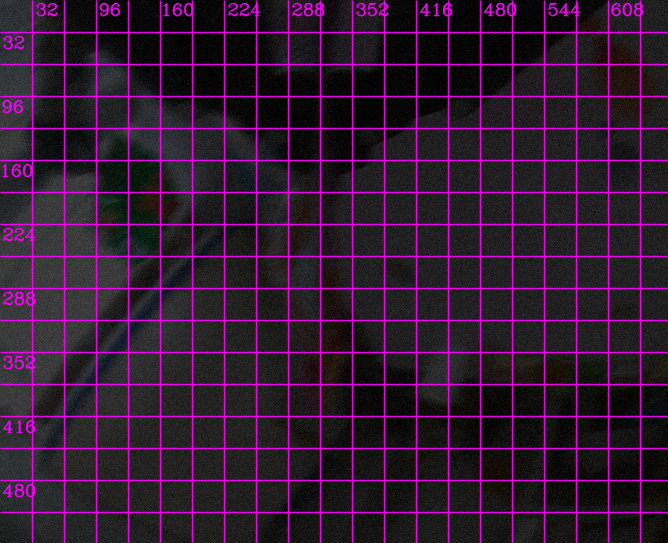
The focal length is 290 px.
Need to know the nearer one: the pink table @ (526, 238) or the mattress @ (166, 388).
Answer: the pink table
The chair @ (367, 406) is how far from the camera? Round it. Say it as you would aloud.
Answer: one hundred twenty-seven centimetres
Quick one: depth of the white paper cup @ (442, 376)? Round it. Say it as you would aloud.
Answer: forty-three centimetres
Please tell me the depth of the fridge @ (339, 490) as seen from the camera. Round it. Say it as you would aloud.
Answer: one hundred fifty-one centimetres
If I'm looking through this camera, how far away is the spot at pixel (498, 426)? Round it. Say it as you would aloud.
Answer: one hundred forty centimetres
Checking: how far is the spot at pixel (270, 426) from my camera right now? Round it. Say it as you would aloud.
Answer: one hundred forty-two centimetres
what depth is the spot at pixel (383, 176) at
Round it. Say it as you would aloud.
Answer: twenty-eight centimetres
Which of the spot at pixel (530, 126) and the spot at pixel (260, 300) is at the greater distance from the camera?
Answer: the spot at pixel (260, 300)
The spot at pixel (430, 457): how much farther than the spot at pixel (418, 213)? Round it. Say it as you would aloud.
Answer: one hundred forty-two centimetres
